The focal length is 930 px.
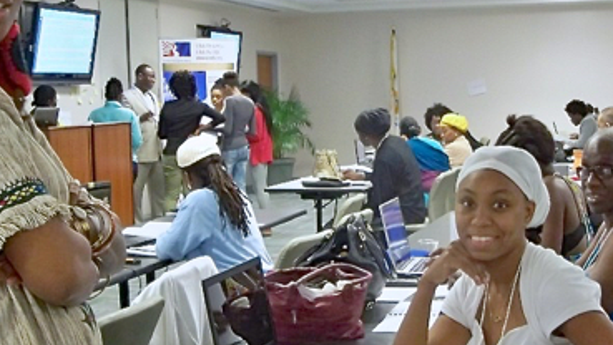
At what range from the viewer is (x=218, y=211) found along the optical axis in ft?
13.7

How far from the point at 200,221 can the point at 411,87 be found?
1325cm

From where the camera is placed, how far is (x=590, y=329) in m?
2.03

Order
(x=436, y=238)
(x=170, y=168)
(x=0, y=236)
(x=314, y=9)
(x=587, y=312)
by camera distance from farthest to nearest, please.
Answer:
1. (x=314, y=9)
2. (x=170, y=168)
3. (x=436, y=238)
4. (x=587, y=312)
5. (x=0, y=236)

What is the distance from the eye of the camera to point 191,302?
3.14 m

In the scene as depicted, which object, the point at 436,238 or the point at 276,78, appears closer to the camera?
the point at 436,238

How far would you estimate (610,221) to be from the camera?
304cm

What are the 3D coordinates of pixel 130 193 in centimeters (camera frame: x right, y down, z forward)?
(-178, 21, 948)

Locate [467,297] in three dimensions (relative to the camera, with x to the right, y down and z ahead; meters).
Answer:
(0.41, 0.32, 2.32)

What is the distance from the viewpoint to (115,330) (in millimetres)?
2598

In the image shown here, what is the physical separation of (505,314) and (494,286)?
0.09m

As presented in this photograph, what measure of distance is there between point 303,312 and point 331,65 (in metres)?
14.9

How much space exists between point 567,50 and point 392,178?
35.2 feet

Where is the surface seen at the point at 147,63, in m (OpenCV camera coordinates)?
(-2.05, -1.40, 12.05)

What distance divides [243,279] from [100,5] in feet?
30.3

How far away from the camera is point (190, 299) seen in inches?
123

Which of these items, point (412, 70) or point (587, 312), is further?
point (412, 70)

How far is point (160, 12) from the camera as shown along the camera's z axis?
1256cm

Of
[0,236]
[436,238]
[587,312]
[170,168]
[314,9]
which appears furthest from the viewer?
[314,9]

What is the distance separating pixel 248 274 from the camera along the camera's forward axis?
8.21 feet

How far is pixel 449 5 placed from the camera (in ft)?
52.7

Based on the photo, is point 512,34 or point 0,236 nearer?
point 0,236

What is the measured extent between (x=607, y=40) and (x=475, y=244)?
14.7 meters
